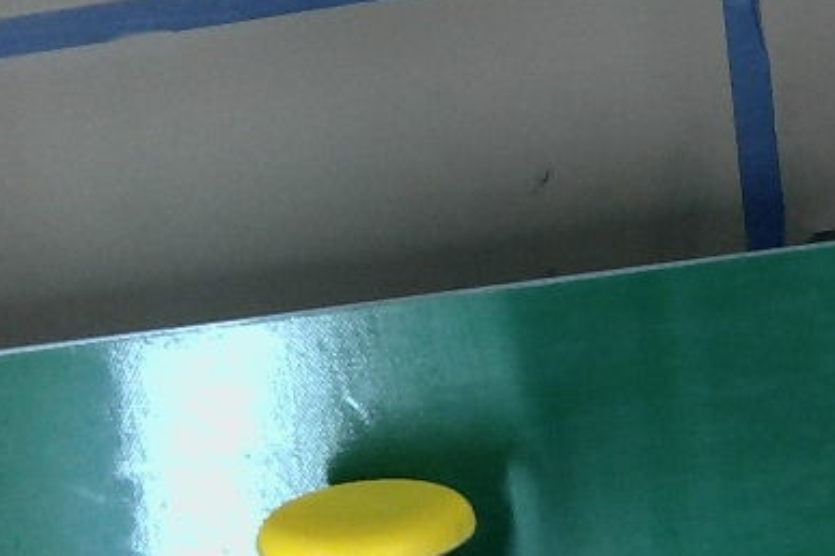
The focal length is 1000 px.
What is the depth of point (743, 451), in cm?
19.7
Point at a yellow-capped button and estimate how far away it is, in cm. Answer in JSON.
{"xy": [374, 531], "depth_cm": 18.2}
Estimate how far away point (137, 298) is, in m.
0.274
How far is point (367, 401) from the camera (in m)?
0.201
